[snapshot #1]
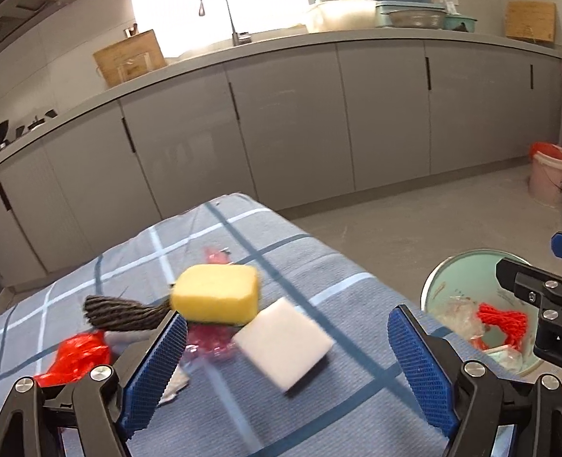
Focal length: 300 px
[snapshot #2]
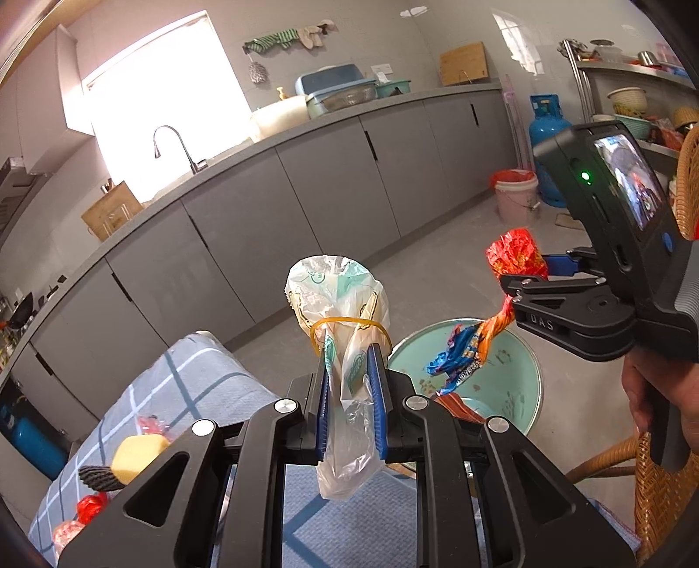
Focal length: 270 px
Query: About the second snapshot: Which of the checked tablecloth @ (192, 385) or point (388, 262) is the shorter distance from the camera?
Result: checked tablecloth @ (192, 385)
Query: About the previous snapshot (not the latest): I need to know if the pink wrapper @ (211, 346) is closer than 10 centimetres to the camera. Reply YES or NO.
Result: NO
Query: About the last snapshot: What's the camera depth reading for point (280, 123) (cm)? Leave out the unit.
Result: 93.0
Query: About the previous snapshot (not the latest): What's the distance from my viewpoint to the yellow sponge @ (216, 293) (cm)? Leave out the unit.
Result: 22.2
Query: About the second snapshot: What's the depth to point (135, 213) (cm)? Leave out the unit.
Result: 110.0
